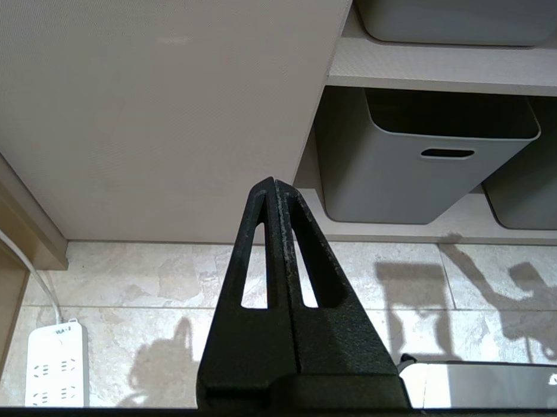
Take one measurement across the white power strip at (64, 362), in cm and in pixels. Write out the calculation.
Real size ≈ 10.5 cm
Edge pixels: (27, 362), (86, 362)
Size in the image = 86 - 27 = 59 px
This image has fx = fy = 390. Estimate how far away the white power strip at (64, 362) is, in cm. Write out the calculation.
Depth = focal length * real size / size in the image = 390 * 10.5 / 59 = 69.4 cm
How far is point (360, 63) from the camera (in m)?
0.455
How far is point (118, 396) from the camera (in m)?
0.687
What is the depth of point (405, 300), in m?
0.795
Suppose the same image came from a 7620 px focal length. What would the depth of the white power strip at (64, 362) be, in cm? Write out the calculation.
Depth = focal length * real size / size in the image = 7620 * 10.5 / 59 = 1356.1 cm
